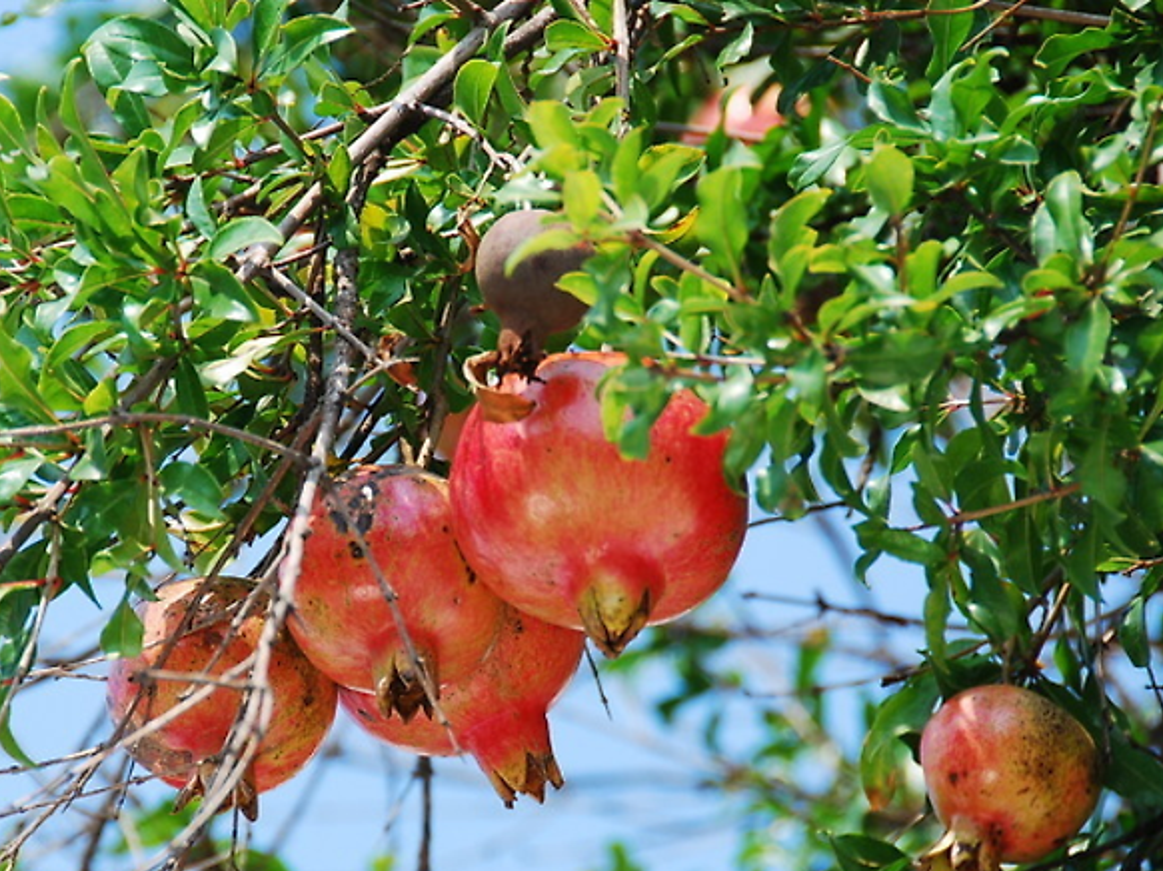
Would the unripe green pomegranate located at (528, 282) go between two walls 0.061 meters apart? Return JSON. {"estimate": true}
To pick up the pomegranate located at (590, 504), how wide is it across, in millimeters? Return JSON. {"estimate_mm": 92}
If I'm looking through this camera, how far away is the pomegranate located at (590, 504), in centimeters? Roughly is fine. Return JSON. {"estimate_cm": 85}
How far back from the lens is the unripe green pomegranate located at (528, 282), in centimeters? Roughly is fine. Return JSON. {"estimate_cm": 86}
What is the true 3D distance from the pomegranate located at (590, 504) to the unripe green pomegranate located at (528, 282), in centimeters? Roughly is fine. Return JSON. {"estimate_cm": 7}
